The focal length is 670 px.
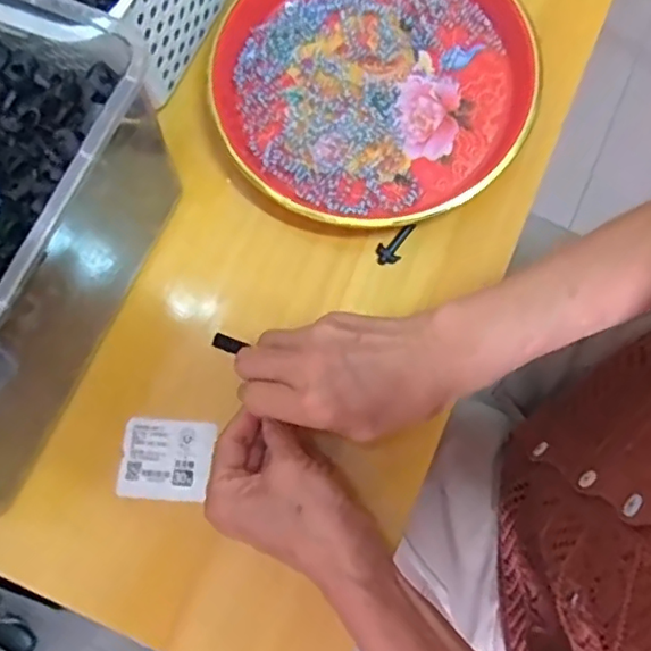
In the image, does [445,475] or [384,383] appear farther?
[445,475]

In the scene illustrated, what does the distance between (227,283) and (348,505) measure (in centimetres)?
17.5

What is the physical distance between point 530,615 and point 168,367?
0.278 meters

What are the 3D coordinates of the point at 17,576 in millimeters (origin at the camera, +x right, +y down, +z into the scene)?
(-187, 153, 428)

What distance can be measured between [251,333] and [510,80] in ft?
0.826

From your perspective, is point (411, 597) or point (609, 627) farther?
point (411, 597)

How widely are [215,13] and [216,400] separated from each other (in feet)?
0.901

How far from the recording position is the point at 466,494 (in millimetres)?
457

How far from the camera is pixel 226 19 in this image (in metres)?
0.482

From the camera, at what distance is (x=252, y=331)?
0.447 m

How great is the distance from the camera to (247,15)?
484 mm

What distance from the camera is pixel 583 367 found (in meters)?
0.493

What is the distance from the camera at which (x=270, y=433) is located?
0.386 meters

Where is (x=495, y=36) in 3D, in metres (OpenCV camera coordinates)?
(0.122, -0.207, 0.468)

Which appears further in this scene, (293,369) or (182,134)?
(182,134)

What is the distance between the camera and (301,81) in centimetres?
47.5

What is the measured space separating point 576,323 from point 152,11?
12.17 inches

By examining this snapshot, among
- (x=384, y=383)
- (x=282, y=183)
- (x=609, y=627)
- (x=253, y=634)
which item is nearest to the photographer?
(x=609, y=627)

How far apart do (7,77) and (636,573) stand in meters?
0.418

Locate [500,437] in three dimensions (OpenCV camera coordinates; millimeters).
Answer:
(133, 85, 500)

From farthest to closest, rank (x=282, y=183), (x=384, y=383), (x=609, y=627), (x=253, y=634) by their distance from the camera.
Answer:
(x=282, y=183) → (x=253, y=634) → (x=384, y=383) → (x=609, y=627)

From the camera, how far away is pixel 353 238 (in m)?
0.452

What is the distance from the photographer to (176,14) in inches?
17.14
